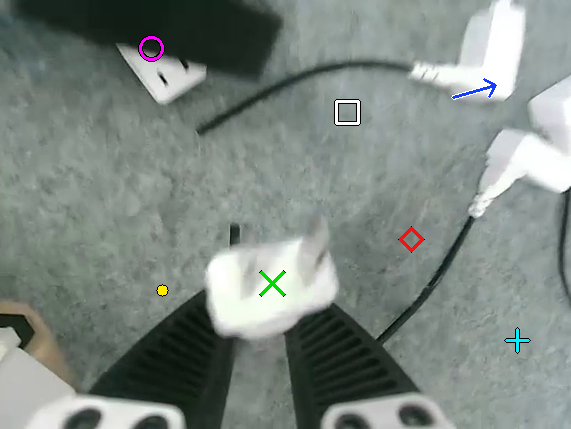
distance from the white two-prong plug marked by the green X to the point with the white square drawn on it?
That's roughly 160 mm.
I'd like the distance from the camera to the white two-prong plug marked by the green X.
The white two-prong plug marked by the green X sits about 107 mm away.
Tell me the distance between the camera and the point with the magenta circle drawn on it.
Somewhere near 167 mm.
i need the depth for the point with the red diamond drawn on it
I'd estimate 273 mm.
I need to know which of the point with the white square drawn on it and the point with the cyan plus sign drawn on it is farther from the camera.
The point with the cyan plus sign drawn on it, I'd say.
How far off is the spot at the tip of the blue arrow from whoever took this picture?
It's about 231 mm away.
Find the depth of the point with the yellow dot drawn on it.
235 mm from the camera.
